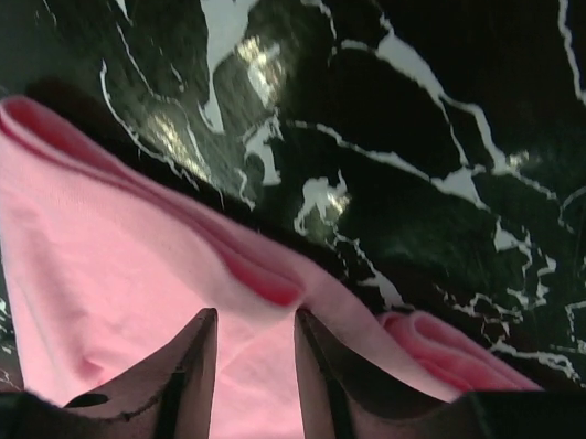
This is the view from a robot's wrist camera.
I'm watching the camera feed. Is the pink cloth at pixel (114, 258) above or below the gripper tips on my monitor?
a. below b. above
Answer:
b
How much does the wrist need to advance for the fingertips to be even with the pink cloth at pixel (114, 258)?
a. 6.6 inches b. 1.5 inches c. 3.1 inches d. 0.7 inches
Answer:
d
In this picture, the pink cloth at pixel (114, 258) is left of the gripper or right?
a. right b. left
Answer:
b
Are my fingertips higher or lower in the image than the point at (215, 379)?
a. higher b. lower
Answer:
a
